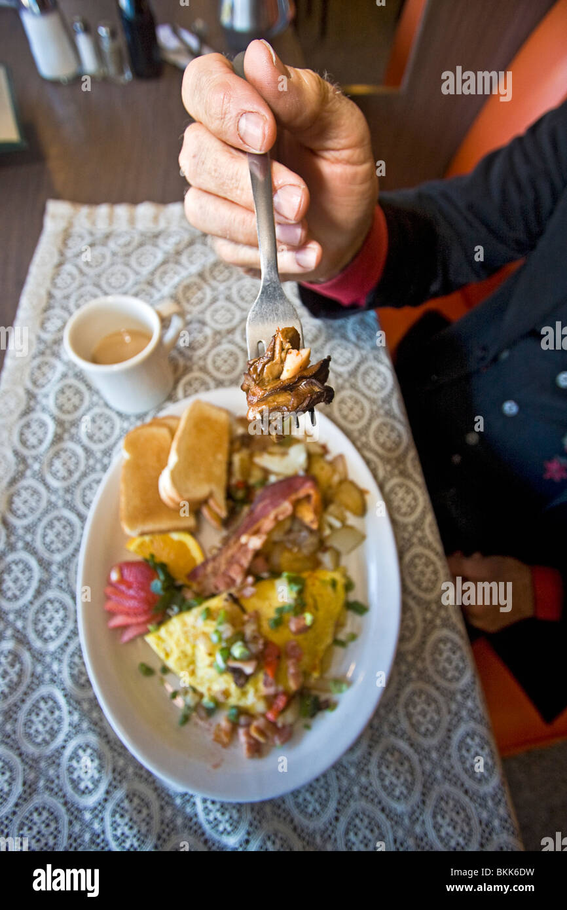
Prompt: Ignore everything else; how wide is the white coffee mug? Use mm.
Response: 87

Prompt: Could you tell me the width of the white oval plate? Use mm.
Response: 250

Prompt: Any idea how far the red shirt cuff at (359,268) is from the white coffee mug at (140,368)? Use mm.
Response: 188

